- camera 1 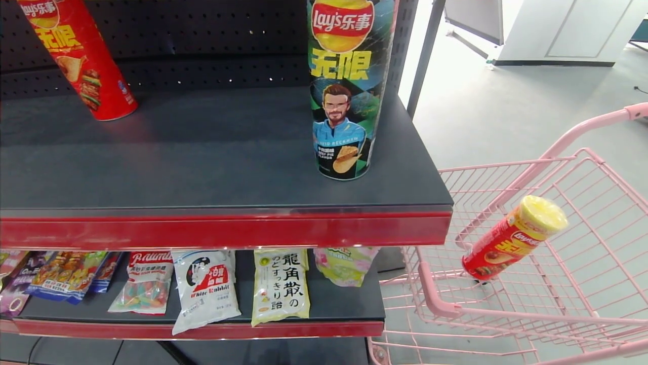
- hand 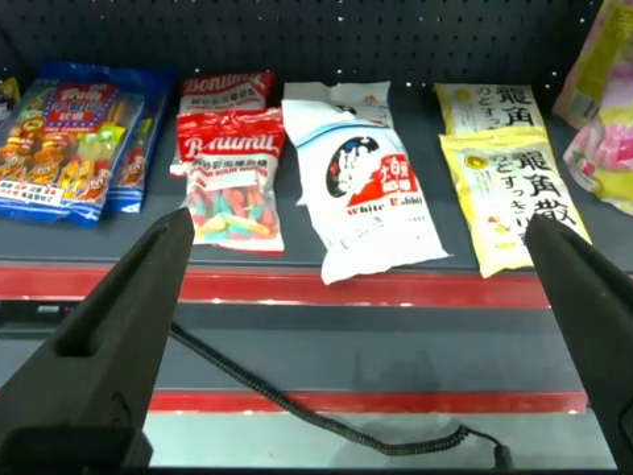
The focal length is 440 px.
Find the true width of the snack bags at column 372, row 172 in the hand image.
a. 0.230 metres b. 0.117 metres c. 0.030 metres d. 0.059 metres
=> b
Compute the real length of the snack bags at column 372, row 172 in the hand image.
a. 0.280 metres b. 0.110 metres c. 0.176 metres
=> c
